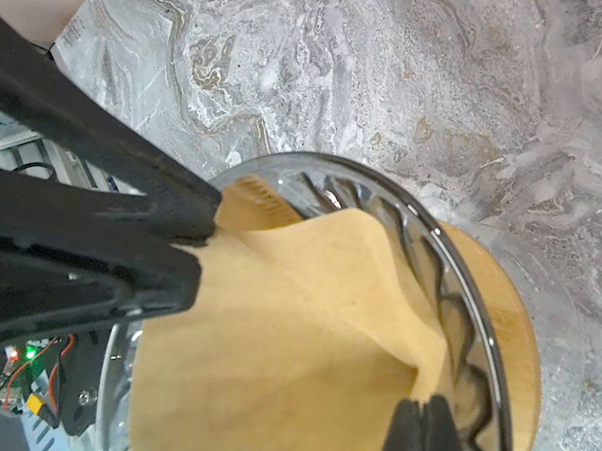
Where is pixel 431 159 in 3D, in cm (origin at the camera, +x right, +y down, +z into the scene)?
(8.1, -3.8, 28.7)

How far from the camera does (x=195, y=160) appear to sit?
1.338 ft

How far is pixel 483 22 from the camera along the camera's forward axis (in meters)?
0.275

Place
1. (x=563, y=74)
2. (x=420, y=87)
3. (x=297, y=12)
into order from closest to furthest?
(x=563, y=74) < (x=420, y=87) < (x=297, y=12)

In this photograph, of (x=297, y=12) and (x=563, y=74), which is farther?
(x=297, y=12)

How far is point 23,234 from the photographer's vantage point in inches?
3.91

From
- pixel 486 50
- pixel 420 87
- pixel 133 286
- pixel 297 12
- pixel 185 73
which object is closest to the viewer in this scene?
pixel 133 286

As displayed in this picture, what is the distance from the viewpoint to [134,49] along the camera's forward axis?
47.5 cm

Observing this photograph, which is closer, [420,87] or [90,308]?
[90,308]

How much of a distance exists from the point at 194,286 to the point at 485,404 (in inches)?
2.69

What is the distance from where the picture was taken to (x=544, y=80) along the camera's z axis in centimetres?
24.9

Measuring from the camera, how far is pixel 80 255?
0.109 m

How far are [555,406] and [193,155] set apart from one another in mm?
308

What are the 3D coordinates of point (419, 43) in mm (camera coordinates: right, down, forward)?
(78, -114, 301)

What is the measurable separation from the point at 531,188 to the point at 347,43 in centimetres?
16.6

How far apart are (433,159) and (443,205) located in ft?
0.094

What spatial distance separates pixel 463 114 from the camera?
277mm

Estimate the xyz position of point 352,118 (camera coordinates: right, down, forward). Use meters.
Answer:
(0.036, -0.069, 0.325)

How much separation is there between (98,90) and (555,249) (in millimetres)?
434

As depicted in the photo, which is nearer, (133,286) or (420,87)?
(133,286)

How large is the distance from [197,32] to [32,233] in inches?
14.50

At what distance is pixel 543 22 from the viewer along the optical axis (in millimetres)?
251

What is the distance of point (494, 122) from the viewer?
265 mm
